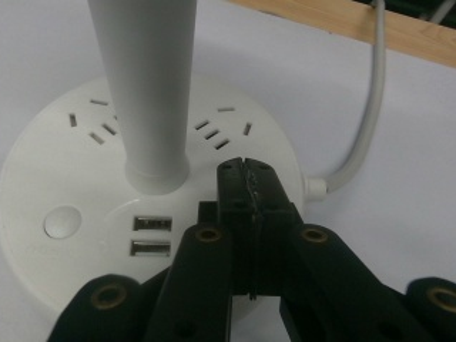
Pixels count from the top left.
Estimate how far from the lens the tapered stem is. (Unit: mm) No need to be exact. -> about 74mm
How much jaw opening does the round button require? (Unit: mm) No need to be exact. -> about 12mm
The round button is how far from the camera? (Unit: mm) No need to be exact. -> about 105mm
